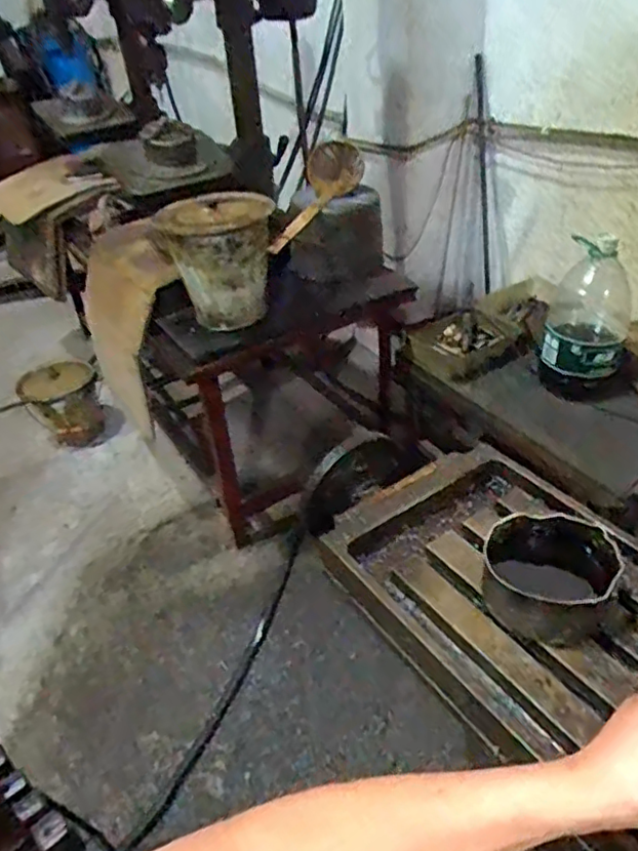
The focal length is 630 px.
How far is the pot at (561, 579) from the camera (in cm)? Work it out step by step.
Edges: (482, 572), (623, 572)
Actual size ≈ 12.4 cm
Apparent size = 623 − 482 = 141 px
Distance from the camera = focal length × actual size / apparent size = 630 × 12.4 / 141 = 55.4 cm
